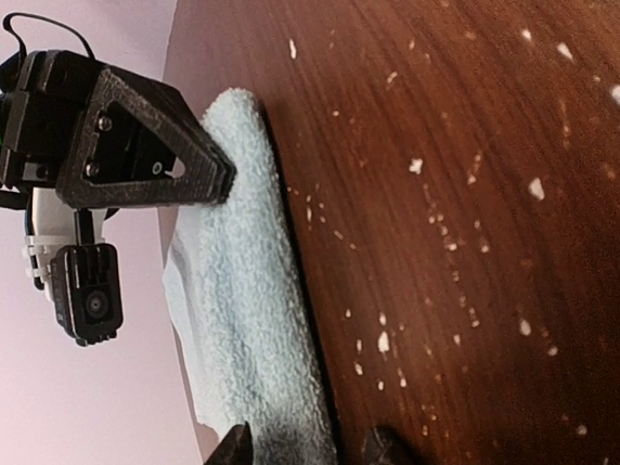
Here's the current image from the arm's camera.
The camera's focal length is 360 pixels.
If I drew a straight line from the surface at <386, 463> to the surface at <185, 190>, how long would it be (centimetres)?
Close to 11.1 centimetres.

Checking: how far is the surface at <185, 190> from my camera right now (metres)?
It's 0.131 metres away.

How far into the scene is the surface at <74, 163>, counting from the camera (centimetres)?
13.9 centimetres or so.

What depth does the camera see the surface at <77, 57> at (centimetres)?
Around 12.4 centimetres.

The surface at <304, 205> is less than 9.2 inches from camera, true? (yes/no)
Yes.

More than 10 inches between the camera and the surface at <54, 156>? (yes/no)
No.

